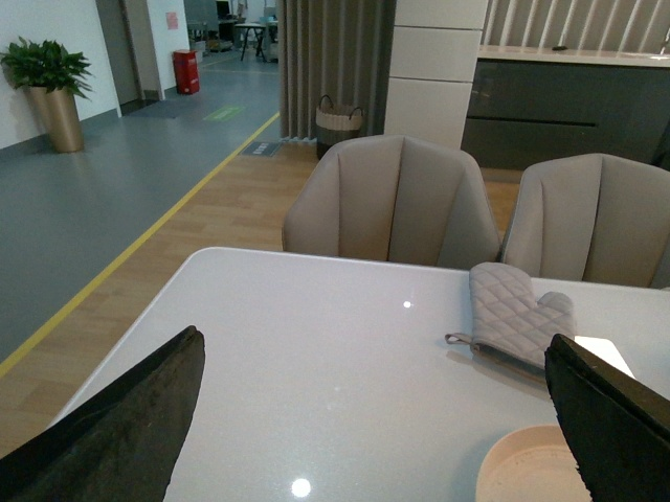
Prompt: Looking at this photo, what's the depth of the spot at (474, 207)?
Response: It's roughly 821 mm from the lens.

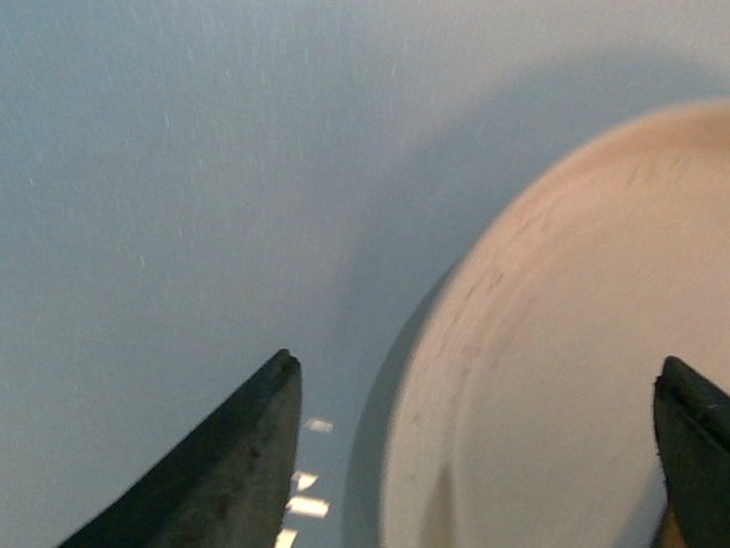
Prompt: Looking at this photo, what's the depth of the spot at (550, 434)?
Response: It's roughly 186 mm from the lens.

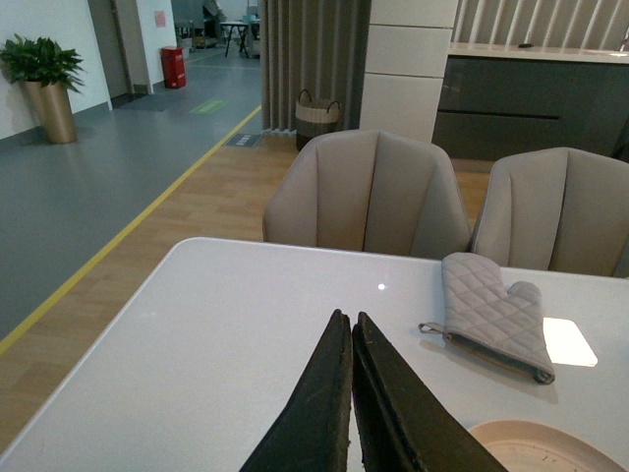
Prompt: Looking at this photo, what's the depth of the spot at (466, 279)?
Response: It's roughly 661 mm from the lens.

